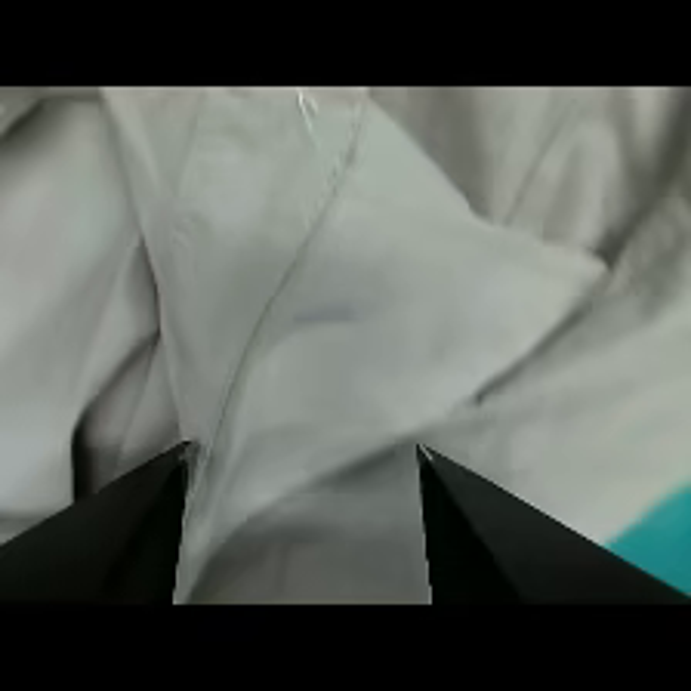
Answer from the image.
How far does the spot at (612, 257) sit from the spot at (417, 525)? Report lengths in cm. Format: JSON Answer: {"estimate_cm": 8.8}
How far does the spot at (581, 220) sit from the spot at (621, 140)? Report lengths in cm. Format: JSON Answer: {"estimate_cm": 2.1}
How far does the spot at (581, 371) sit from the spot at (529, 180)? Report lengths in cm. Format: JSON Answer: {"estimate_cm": 5.3}
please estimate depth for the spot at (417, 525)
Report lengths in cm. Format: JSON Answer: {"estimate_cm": 19.4}
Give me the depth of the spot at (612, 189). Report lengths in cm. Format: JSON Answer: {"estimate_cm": 18.1}
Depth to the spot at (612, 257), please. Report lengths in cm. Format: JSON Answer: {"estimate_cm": 18.6}
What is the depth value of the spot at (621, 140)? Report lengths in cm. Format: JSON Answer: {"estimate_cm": 17.8}
